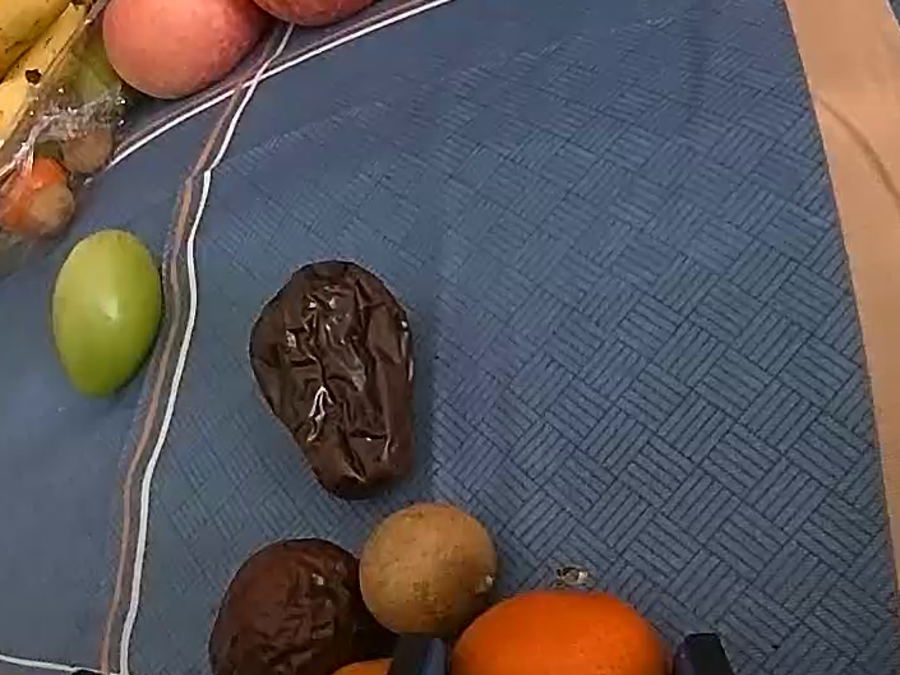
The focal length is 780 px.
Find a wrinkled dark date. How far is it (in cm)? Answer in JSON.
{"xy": [333, 354], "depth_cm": 16.3}
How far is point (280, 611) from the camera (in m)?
0.141
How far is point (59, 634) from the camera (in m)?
0.206
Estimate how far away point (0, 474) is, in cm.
25.2
